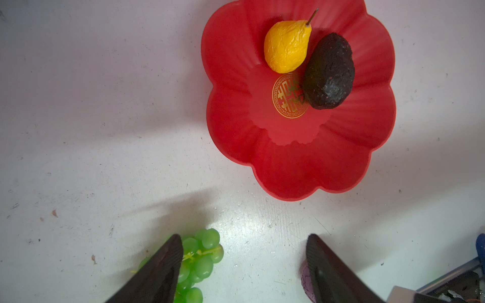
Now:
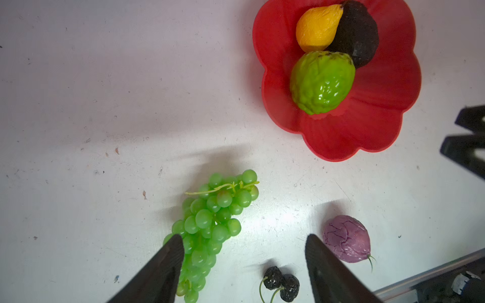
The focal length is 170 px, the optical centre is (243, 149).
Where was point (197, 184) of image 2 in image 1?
[158, 239]
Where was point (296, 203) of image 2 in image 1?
[271, 245]
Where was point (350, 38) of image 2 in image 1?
[322, 68]
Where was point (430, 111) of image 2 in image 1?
[411, 131]
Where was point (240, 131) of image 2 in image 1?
[204, 175]
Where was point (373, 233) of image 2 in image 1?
[355, 263]
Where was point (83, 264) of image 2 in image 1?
out of view
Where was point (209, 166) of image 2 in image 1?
[170, 218]
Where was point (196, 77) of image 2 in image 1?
[148, 118]
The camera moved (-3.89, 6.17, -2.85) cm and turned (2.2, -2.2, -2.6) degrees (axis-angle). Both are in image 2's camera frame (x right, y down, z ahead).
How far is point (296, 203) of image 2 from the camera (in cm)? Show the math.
Match in image 1: (271, 245)
Lens distortion: small, but non-square pixels can throw off triangulation
Depth ≈ 26.9 cm
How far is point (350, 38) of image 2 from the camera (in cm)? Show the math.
Match in image 1: (322, 68)
Lens distortion: small, but non-square pixels can throw off triangulation
Depth ≈ 22.5 cm
